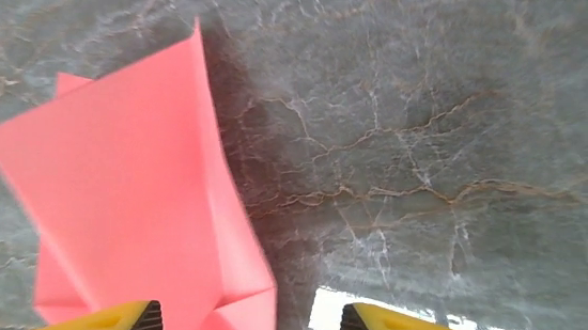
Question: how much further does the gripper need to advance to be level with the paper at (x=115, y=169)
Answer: 4.8cm more.

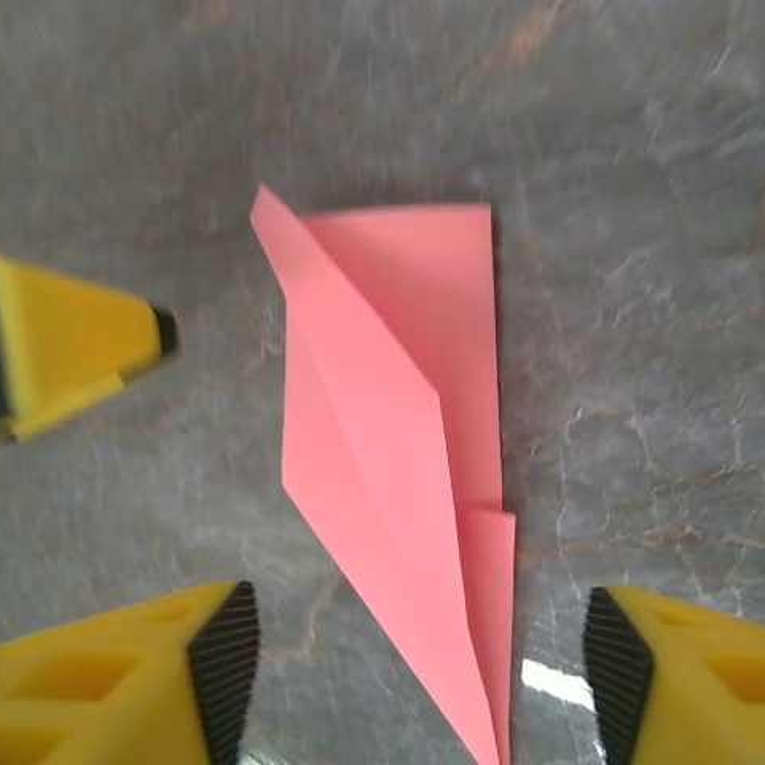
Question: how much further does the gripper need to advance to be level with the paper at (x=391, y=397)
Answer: 9.3cm more.

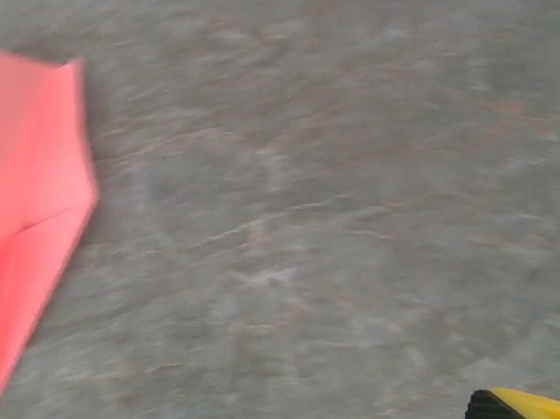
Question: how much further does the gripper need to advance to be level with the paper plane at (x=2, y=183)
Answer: 19.3cm more.

